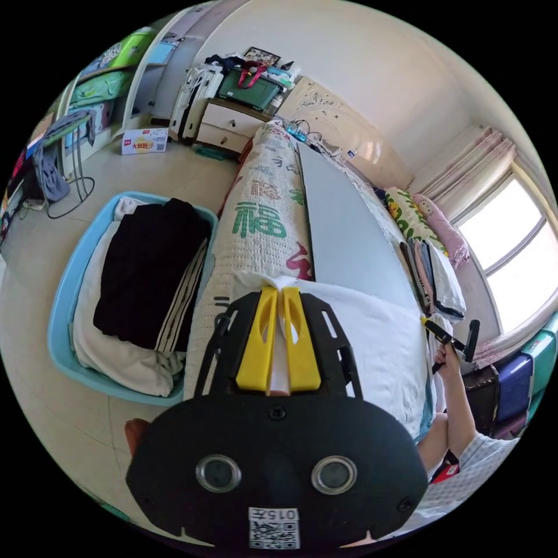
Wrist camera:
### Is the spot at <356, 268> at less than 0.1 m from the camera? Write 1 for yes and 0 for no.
0

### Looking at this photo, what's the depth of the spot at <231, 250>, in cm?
22.1 cm, roughly.

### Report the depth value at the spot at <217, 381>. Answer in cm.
Estimated at 5.9 cm.

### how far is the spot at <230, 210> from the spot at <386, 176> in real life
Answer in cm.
About 245.1 cm apart.

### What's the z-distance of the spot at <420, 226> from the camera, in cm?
I'd say 106.9 cm.

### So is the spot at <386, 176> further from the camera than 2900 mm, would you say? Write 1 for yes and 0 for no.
0

